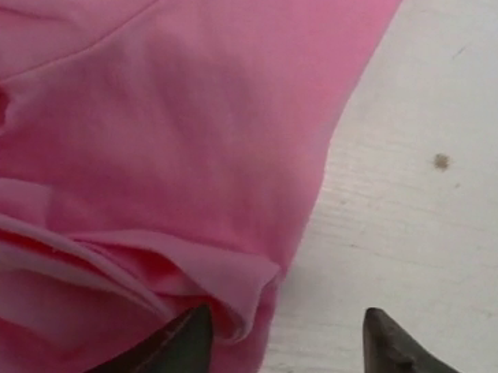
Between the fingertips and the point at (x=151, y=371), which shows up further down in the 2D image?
the point at (x=151, y=371)

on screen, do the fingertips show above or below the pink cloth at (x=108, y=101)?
below

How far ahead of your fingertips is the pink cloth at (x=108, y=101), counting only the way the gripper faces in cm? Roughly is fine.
4

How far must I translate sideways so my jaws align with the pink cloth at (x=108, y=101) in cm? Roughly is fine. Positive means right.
-5

